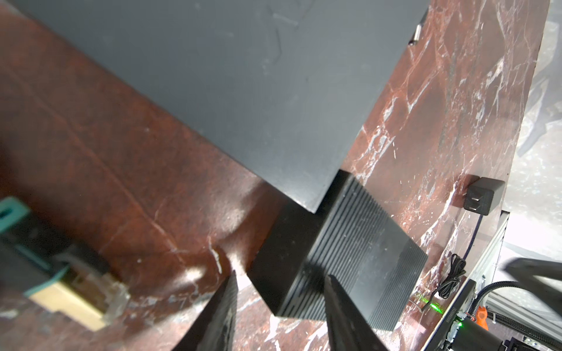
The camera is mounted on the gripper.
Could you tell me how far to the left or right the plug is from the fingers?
Something like 10.6 inches to the right.

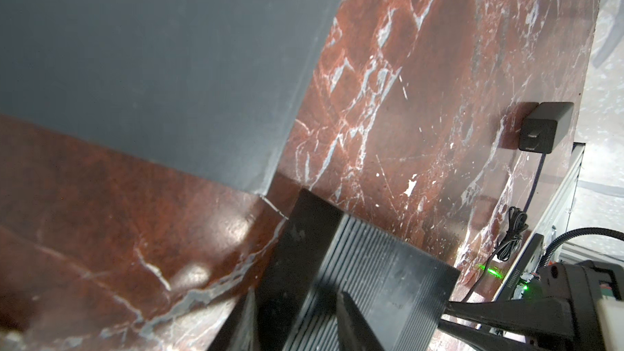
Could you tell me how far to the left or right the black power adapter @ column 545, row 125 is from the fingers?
Something like 9.9 inches to the right.

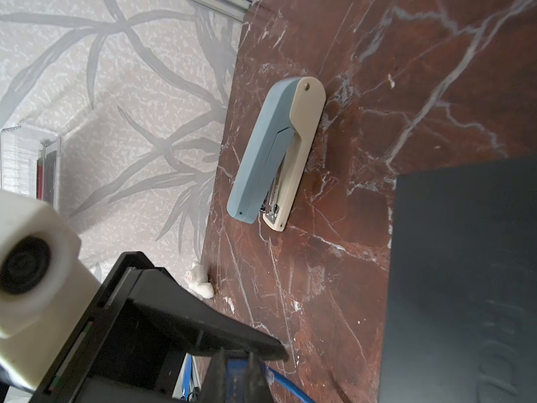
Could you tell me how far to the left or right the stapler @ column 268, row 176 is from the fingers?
Something like 1.7 inches to the right.

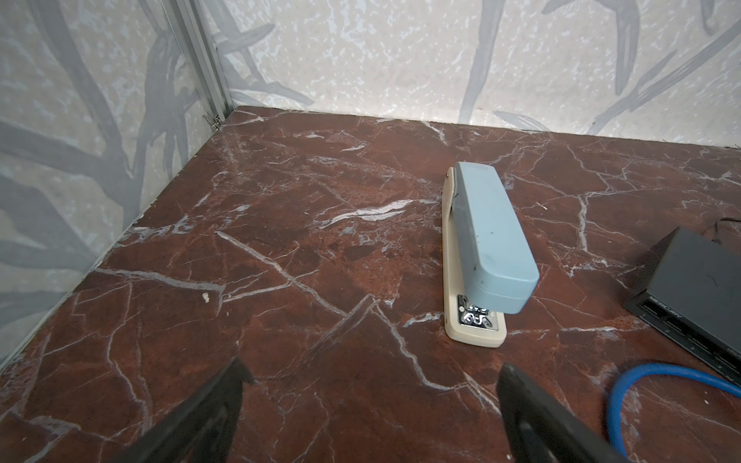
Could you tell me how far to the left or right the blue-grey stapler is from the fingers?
Something like 2.7 inches to the right.

